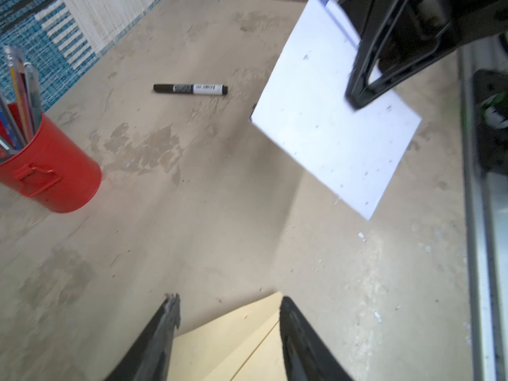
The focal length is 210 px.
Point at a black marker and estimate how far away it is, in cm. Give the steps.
Pixel: (161, 88)
Edges: (153, 88), (227, 90)
Apparent size = √((227 - 153)² + (90 - 88)²) = 74 px
Actual size ≈ 14.1 cm
Distance = focal length × actual size / apparent size = 210 × 14.1 / 74 = 40.0 cm
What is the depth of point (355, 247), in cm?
25.4
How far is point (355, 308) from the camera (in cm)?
22.7
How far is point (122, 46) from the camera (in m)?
0.49
